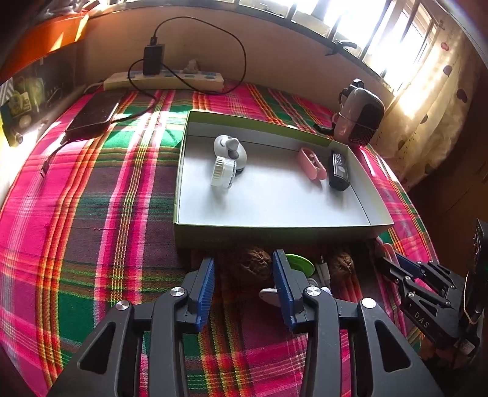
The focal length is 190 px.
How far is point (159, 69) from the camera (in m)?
0.277
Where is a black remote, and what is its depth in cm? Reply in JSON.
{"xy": [338, 165], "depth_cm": 22.7}
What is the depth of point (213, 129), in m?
0.209
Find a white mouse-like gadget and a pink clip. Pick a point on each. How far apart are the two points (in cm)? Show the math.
White mouse-like gadget: at (227, 146), depth ≈ 18.2 cm
Pink clip: at (312, 167), depth ≈ 21.6 cm
Offset across the image ≈ 10.1 cm
Depth offset = 21.6 - 18.2 = 3.4 cm
Total distance = sqrt(offset across the image^2 + depth offset^2) = sqrt(10.1^2 + 3.4^2) = 10.7 cm
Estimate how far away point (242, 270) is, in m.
0.121
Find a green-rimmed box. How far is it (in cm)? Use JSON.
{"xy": [271, 204], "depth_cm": 18.3}
